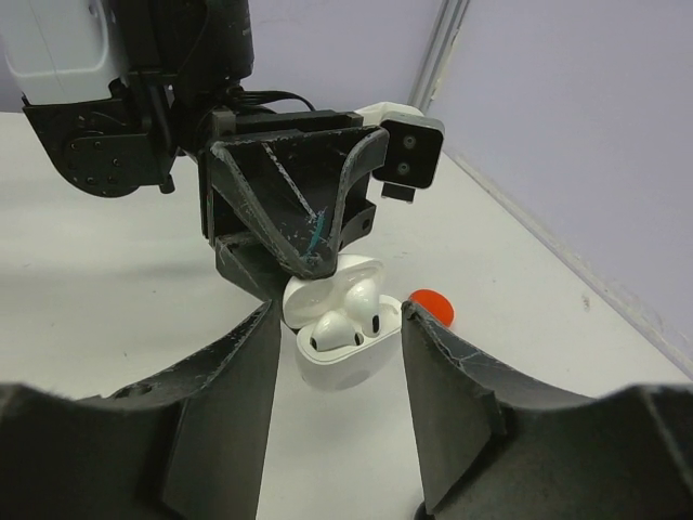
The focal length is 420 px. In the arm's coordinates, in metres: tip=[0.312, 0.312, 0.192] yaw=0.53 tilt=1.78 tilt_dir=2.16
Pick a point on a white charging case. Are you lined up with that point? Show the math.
White charging case: at (340, 368)
Where the gripper would land if lowered straight down: (336, 321)
Error right in the picture ≈ 0.006 m
Error up in the picture ≈ -0.009 m
Picture right, in the arm's axes = (cos(yaw), sin(yaw)) = (cos(0.53), sin(0.53)) = (0.863, 0.506)
Picture up, in the arm's axes = (-sin(yaw), cos(yaw)) = (-0.506, 0.863)
Move = error right × picture right + error up × picture up = 0.006 × (0.863, 0.506) + (-0.009) × (-0.506, 0.863) = (0.010, -0.005) m
New position = tip + move = (0.312, 0.312) + (0.010, -0.005) = (0.322, 0.307) m
Distance to move = √(0.010² + (-0.005)²) = 0.011 m
Lined up (within 0.02 m)? 0.011 < 0.02, so yes
